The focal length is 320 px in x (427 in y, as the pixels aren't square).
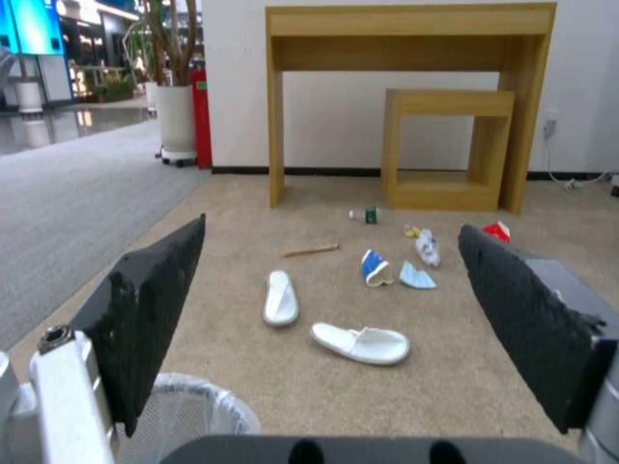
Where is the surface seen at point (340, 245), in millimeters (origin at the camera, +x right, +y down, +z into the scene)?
(119, 35, 1313)

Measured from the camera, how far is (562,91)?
79.03 inches

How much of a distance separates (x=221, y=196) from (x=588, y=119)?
2358mm

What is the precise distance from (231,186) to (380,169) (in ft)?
3.33

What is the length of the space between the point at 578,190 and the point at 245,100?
215.6 centimetres

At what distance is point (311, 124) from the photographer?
2.17 m

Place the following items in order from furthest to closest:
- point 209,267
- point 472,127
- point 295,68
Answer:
point 472,127, point 295,68, point 209,267

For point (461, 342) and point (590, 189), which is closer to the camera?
point (461, 342)

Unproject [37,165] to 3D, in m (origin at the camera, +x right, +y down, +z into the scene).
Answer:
(-2.249, -0.415, 2.526)

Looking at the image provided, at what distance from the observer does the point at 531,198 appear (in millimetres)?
1798

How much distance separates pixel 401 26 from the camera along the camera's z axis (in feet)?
4.68

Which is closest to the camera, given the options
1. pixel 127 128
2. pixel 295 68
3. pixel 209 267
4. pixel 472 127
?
pixel 209 267

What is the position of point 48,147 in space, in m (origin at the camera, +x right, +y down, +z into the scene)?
(-2.699, -0.662, 3.158)

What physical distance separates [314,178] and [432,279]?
123.4 cm

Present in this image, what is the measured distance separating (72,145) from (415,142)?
338.9cm

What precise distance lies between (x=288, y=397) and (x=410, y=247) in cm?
78.5

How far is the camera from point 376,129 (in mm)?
2149

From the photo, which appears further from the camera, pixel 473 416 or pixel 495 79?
pixel 495 79

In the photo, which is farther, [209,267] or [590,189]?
[590,189]

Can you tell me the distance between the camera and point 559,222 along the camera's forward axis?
1.50 metres

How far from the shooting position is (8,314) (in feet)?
3.10

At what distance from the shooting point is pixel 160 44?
7.755 ft

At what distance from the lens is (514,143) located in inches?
64.27
